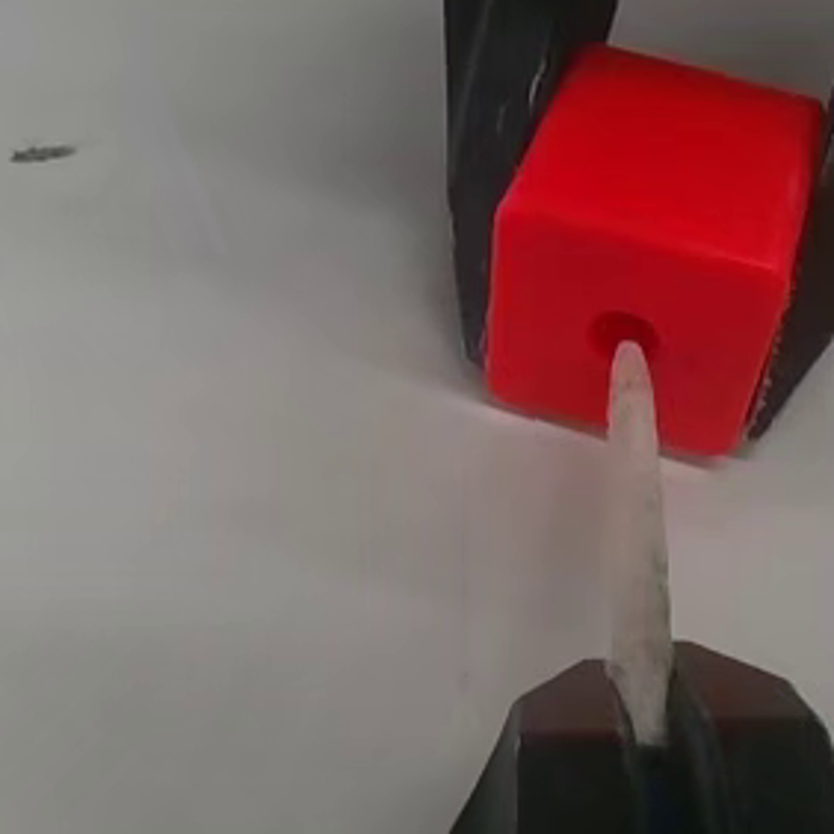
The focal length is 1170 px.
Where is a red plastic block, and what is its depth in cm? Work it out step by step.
Position in the image: (649, 217)
Opposite edges: (498, 210), (790, 286)
Apparent size = sqrt((790 - 498)**2 + (286 - 210)**2) = 302 px
Real size ~ 3.0 cm
Depth = focal length * real size / apparent size = 1170 * 3.0 / 302 = 11.6 cm
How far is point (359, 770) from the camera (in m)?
0.118
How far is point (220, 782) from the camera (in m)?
0.117
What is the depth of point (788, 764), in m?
0.072
